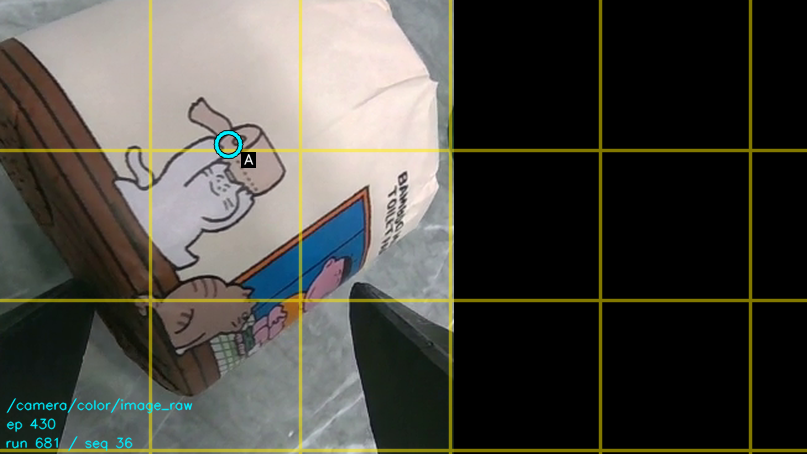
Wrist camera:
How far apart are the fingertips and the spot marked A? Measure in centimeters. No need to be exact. 5cm
